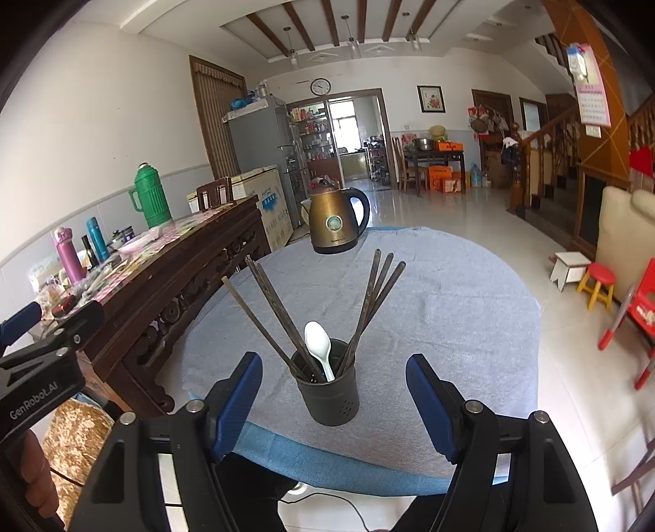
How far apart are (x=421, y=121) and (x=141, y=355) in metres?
5.15

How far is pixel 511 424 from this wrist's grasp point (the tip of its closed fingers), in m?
0.09

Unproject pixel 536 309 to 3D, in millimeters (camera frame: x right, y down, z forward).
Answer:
(449, 45, 418)

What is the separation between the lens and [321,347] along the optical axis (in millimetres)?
322

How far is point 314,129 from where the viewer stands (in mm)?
4124

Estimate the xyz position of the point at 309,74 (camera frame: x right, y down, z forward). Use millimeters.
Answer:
(-425, -3997, 3403)

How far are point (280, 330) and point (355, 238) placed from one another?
0.45 m

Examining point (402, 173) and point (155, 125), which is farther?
point (402, 173)

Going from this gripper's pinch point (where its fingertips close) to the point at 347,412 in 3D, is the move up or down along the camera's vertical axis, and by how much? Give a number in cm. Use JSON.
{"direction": "down", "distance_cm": 13.0}

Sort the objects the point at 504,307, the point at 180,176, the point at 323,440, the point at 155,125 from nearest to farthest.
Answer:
the point at 323,440 < the point at 504,307 < the point at 155,125 < the point at 180,176

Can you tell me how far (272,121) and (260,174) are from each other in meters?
1.07

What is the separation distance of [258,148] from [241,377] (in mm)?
3319

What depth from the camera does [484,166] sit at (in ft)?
12.87

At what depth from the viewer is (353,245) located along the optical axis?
849mm

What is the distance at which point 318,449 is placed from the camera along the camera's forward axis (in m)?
0.29

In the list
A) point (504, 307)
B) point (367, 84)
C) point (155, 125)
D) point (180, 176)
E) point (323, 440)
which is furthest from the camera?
point (367, 84)

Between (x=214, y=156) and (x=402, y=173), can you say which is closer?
(x=214, y=156)

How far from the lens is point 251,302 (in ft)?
2.17

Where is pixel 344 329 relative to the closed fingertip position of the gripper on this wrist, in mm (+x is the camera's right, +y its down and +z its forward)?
(25, 45, 371)

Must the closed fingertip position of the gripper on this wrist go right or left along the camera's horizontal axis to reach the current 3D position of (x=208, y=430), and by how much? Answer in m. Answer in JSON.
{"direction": "left", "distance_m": 0.042}

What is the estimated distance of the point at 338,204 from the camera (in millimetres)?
777

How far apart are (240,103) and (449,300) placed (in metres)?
3.28

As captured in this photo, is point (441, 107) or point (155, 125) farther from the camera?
point (441, 107)

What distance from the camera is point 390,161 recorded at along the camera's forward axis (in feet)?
14.19

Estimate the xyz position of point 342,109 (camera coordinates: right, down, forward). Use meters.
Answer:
(0.201, -3.481, 3.996)

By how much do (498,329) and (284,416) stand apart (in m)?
0.41

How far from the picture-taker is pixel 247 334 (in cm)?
54.1
